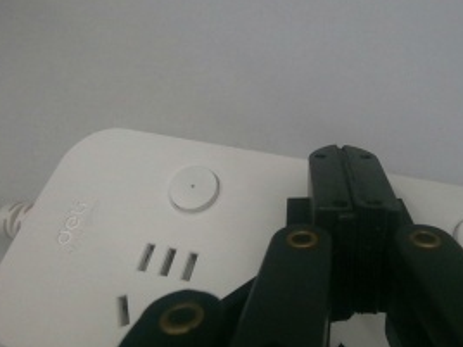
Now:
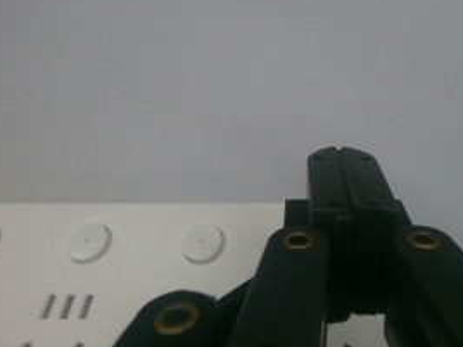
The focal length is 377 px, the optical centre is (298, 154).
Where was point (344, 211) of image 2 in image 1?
on the gripper
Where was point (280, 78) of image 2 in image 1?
out of view
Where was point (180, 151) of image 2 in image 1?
[380, 109]
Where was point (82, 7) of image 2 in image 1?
out of view
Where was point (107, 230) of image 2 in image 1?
hidden
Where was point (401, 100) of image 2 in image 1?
out of view
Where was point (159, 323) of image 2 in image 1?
on the gripper
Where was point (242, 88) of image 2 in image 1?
[447, 44]
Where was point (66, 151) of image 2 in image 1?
[244, 87]
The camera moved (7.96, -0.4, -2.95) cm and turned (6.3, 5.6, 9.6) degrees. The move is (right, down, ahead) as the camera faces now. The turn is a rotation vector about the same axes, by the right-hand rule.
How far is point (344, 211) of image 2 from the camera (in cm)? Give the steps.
Match in image 1: it moves with the camera, so can't triangulate
Depth by eye ≈ 7.5 cm
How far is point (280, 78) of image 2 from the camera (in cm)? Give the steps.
Match in image 1: out of view, so can't triangulate
Depth by eye ≈ 23.0 cm
